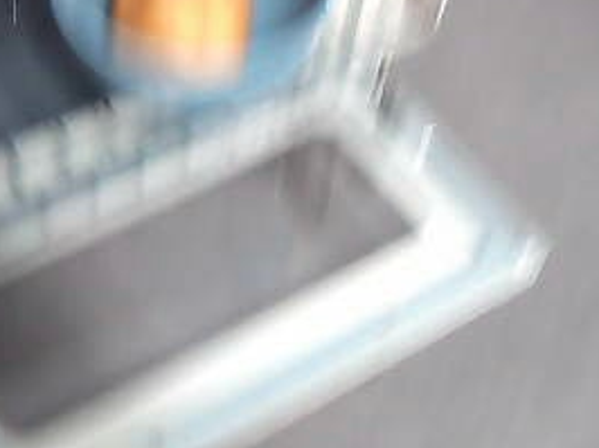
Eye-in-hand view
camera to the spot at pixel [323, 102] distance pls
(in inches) 22.1in
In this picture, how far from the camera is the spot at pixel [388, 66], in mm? 608mm
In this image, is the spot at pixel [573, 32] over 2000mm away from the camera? no
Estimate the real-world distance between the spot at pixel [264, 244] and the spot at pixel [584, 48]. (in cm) 23.9cm
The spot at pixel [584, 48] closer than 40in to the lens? yes
